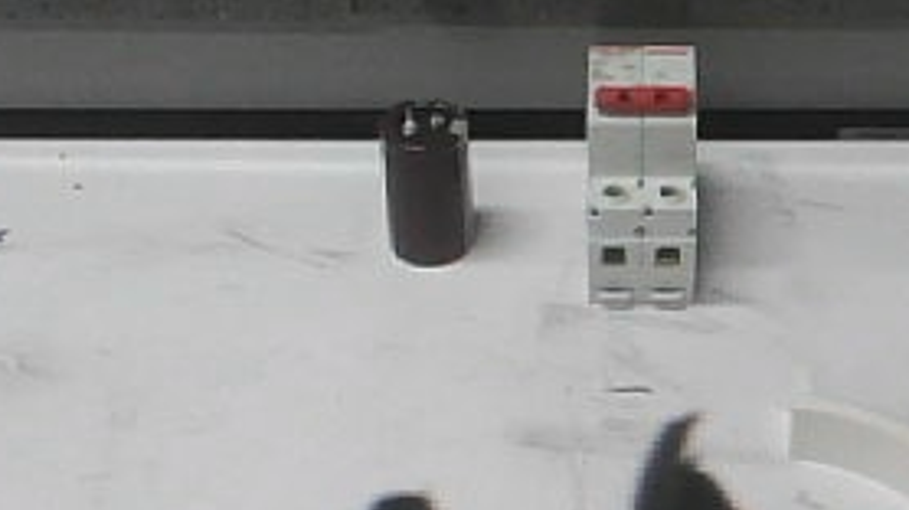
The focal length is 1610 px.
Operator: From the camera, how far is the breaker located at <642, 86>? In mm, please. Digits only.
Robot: 509
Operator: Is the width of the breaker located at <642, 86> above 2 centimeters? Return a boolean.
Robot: True
